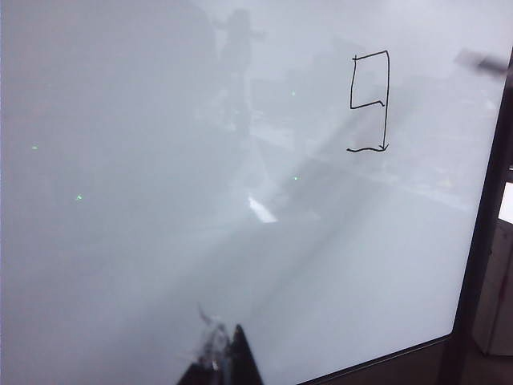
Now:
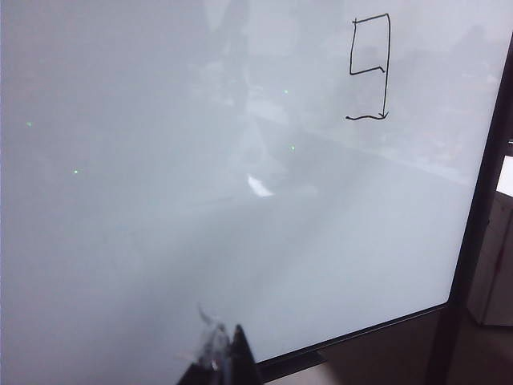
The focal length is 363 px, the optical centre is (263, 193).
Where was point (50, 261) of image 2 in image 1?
[54, 290]
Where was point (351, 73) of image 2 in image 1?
[351, 107]
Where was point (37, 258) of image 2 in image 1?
[42, 287]
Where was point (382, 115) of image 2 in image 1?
[383, 147]
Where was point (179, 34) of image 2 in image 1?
[188, 71]
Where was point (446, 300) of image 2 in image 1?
[450, 331]
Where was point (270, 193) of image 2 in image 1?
[273, 220]
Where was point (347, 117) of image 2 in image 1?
[348, 149]
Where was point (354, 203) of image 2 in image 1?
[357, 232]
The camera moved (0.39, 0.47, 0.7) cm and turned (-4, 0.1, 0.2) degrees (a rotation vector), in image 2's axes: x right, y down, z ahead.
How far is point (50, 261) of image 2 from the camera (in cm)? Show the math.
Same point in image 1: (54, 290)
Lens distortion: small
With the camera's turn undone = (54, 290) rotated by (4, -0.1, -0.2) degrees = (57, 264)
Disparity in x = 57 − 50 = 7 px, too small to triangulate
Estimated depth ≈ 39.7 cm
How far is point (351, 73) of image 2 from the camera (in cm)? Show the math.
Same point in image 1: (351, 107)
Lens distortion: small
With the camera's turn undone = (351, 107) rotated by (4, -0.1, -0.2) degrees = (352, 79)
Disparity in y = 79 − 73 = 6 px, too small to triangulate
Estimated depth ≈ 46.2 cm
